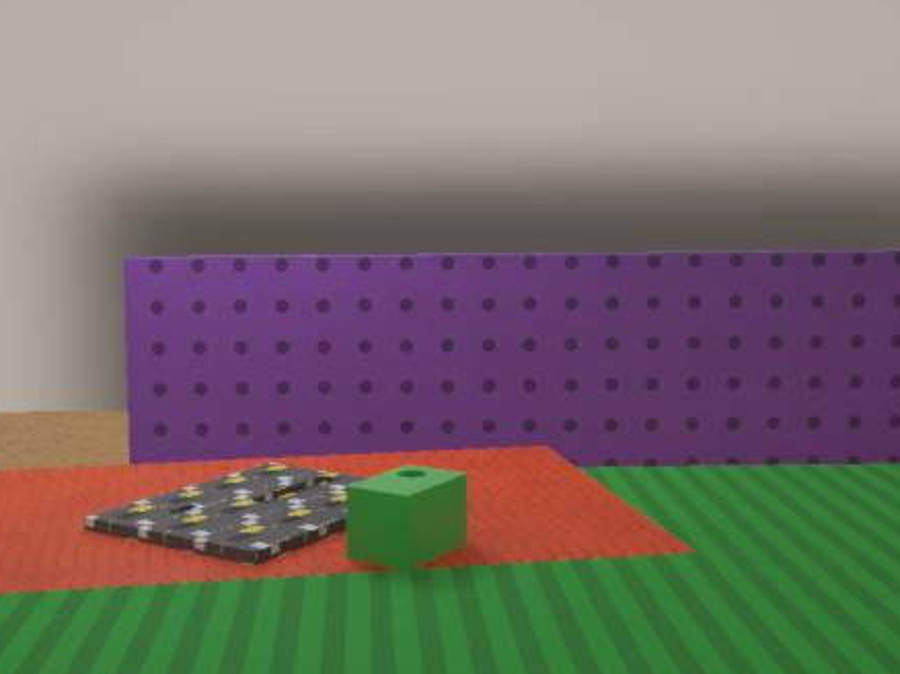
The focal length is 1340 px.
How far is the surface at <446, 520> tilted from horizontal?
90°
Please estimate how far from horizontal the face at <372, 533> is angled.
90°
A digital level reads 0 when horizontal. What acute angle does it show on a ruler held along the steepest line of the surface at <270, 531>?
0°
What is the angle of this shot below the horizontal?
7°
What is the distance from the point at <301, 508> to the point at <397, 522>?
0.143 m
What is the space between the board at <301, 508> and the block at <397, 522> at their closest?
0.041 m
